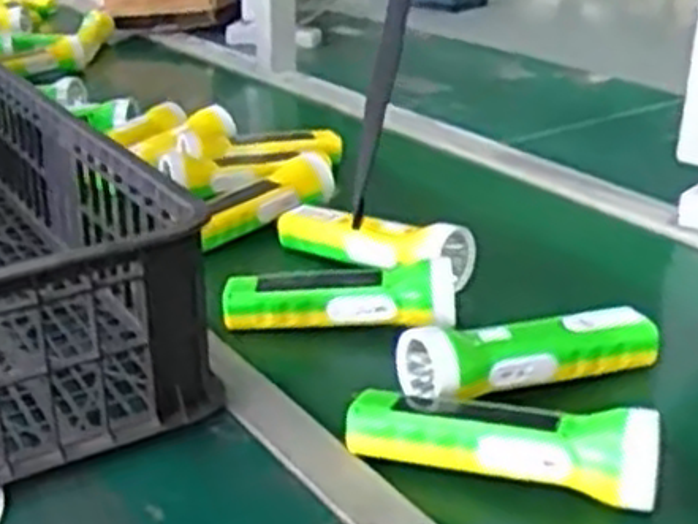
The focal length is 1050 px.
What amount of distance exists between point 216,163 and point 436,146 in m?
0.25

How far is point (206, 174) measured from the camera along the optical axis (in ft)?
3.28

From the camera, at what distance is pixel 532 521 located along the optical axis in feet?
2.07

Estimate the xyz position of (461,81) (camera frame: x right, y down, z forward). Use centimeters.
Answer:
(14.5, -23.9, 142.4)

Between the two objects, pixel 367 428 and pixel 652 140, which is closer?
pixel 367 428

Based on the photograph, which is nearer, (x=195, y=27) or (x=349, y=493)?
(x=349, y=493)

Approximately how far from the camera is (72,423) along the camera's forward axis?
2.136ft

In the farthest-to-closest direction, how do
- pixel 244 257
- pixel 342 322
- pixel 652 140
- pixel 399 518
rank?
pixel 652 140, pixel 244 257, pixel 342 322, pixel 399 518

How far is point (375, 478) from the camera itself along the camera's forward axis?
63.2 centimetres

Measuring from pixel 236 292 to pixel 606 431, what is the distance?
0.993 ft

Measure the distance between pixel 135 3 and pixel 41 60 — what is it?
0.25m

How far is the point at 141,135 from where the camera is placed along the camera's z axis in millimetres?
1124

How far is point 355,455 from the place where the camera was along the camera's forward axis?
645mm

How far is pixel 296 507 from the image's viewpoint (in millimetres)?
598

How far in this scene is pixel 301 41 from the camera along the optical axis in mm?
1609

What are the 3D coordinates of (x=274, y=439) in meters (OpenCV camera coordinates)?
(-0.047, 0.111, 0.664)

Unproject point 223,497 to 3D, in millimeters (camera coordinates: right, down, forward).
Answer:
(-72, 135, 599)

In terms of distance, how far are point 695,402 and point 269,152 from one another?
1.540ft

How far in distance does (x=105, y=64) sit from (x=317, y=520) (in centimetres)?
117.3

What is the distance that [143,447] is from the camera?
63.5cm

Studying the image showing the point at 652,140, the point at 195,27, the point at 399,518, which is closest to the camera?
the point at 399,518

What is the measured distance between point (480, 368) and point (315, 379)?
15.3cm
